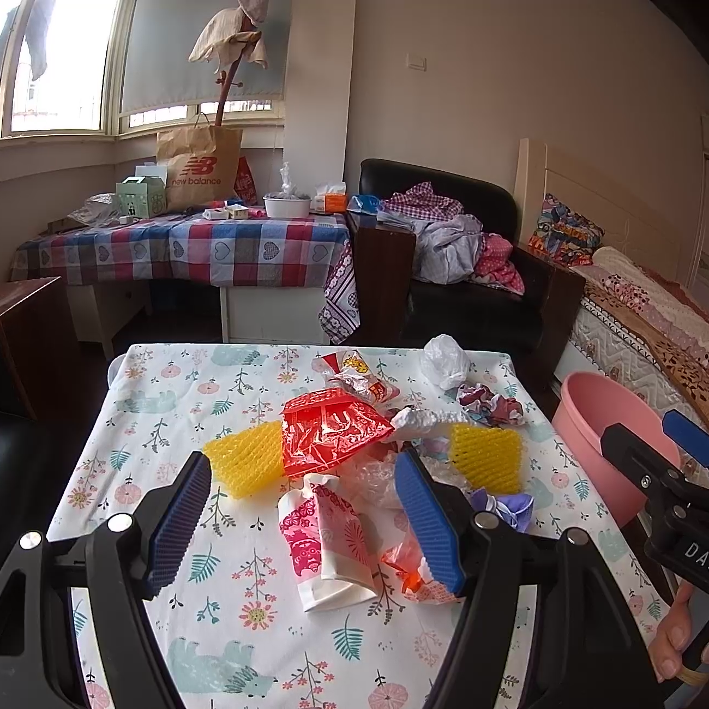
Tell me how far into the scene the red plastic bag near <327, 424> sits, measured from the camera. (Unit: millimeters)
258 mm.
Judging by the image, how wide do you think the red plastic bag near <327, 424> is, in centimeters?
7.6 cm.
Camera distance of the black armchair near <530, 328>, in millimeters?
1011 mm.
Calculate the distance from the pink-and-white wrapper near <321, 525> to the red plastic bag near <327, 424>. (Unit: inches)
3.4 in.
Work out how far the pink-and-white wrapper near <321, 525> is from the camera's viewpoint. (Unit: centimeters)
18.7 cm.
